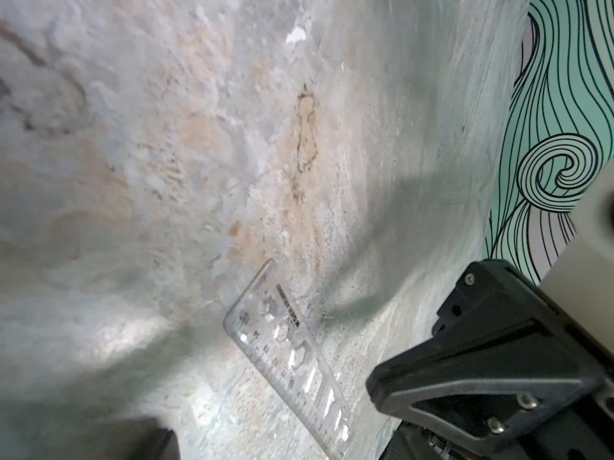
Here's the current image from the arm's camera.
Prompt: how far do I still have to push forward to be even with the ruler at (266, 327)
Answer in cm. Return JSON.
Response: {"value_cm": 4.1}

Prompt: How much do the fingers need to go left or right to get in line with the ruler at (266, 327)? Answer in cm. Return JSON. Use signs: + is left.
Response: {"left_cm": 0.7}

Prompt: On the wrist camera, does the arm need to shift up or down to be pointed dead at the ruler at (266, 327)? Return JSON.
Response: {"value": "up"}

